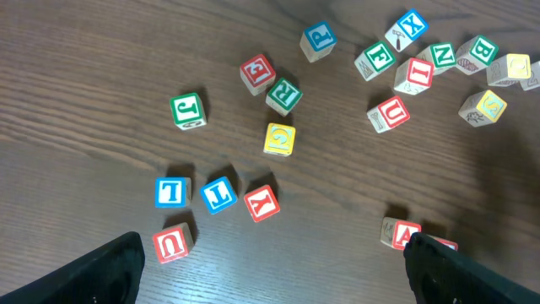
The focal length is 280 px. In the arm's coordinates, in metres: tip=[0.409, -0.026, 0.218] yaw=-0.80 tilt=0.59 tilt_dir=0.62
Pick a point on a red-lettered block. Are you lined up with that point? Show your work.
Red-lettered block: at (261, 202)
Going straight down, the gripper lands at: (252, 207)
Error right in the image ≈ 0.011 m
Error up in the image ≈ 0.005 m
Image right, in the arm's axes = (cos(yaw), sin(yaw)) = (cos(-0.80), sin(-0.80)) = (0.697, -0.717)
Image up, in the arm's axes = (-sin(yaw), cos(yaw)) = (0.717, 0.697)
Move = error right · image right + error up · image up = 0.011 · (0.697, -0.717) + 0.005 · (0.717, 0.697) = (0.011, -0.004) m
Goal = tip + move = (0.409, -0.026) + (0.011, -0.004) = (0.420, -0.030) m
Length of the move = √(0.011² + (-0.004)²) = 0.012 m
Lined up (within 0.02 m)? 0.012 < 0.02, so yes
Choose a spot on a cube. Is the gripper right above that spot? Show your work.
Cube: at (375, 59)
Going straight down, the gripper lands at: (252, 207)
Error right in the image ≈ 0.138 m
Error up in the image ≈ 0.165 m
Image right, in the arm's axes = (cos(yaw), sin(yaw)) = (cos(-0.80), sin(-0.80)) = (0.697, -0.717)
Image up, in the arm's axes = (-sin(yaw), cos(yaw)) = (0.717, 0.697)
Move = error right · image right + error up · image up = 0.138 · (0.697, -0.717) + 0.165 · (0.717, 0.697) = (0.214, 0.016) m
Goal = tip + move = (0.409, -0.026) + (0.214, 0.016) = (0.623, -0.010) m
Length of the move = √(0.214² + 0.016²) = 0.215 m
Lined up (within 0.02 m)? 0.215 ≥ 0.02, so no
